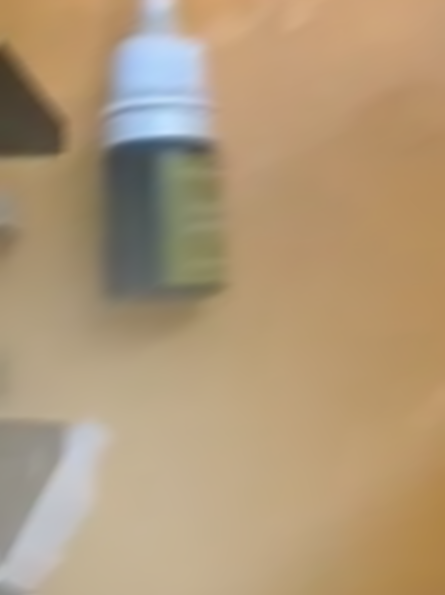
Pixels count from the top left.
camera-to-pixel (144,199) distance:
0.139 m
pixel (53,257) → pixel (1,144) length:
0.067 m
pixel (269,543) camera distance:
0.153 m
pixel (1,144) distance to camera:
0.088 m
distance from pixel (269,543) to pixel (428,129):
0.072 m
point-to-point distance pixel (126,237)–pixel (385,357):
0.047 m
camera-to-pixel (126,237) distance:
0.140 m
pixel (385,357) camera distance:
0.154 m
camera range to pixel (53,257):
0.155 m
